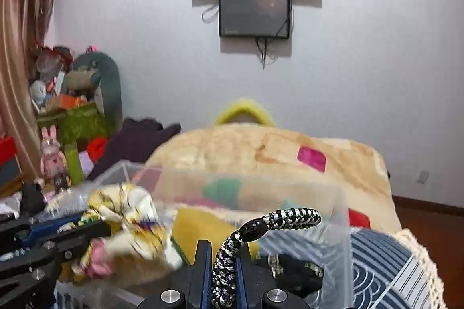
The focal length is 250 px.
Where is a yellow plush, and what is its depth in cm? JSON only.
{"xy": [193, 225], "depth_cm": 17.3}
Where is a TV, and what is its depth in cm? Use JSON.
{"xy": [258, 13], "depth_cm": 106.8}
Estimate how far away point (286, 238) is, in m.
0.261
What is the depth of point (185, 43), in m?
1.325
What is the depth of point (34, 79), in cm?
140.7
